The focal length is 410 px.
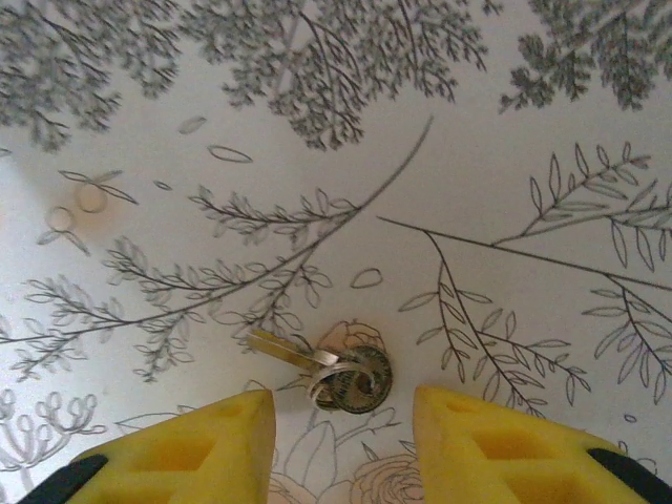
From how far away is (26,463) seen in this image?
0.349ft

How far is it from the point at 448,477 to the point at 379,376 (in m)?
0.028

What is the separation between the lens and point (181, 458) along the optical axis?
0.072m

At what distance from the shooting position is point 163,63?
3.24 inches

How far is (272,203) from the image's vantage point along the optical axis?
87 millimetres

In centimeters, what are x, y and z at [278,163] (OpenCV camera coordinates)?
(-1.2, -1.8, 8.5)

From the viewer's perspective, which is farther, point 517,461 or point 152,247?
point 152,247

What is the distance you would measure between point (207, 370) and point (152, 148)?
0.052 m

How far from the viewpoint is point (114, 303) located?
9.5 cm

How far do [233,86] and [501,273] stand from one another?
2.65 inches

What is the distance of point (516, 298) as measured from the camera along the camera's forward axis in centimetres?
8.7

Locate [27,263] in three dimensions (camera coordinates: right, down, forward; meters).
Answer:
(-0.072, 0.003, 0.094)

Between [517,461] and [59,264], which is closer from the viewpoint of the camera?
[517,461]

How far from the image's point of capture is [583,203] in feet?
0.270

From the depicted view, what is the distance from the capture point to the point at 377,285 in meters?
0.089

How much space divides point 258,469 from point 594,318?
0.249 feet

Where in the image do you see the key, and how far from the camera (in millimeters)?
(352,378), 93 millimeters
